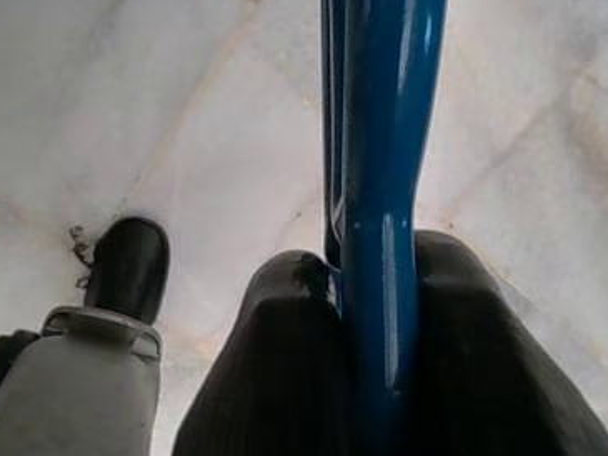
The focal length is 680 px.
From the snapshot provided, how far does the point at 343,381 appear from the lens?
6.6cm

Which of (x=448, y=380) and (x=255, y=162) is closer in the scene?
(x=448, y=380)

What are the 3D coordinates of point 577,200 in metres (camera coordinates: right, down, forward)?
(0.276, -0.028, 0.710)

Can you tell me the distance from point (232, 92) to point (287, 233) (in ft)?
0.474

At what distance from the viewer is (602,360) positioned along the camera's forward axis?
73.8 centimetres

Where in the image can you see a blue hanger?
(385, 97)

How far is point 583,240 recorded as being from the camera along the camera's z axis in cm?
71.6

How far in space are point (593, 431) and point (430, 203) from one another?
628 mm

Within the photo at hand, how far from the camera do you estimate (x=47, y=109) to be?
1.994ft

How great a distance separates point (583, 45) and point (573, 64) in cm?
2.0

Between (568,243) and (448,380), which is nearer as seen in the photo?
(448,380)

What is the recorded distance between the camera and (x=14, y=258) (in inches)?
24.44

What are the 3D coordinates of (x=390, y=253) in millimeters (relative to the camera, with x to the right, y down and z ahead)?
(8, 3, 66)

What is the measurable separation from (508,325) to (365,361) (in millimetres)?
15

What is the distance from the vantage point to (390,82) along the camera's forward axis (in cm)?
6.4

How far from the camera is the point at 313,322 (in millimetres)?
71

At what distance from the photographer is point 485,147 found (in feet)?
2.247

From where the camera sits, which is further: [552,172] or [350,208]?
[552,172]
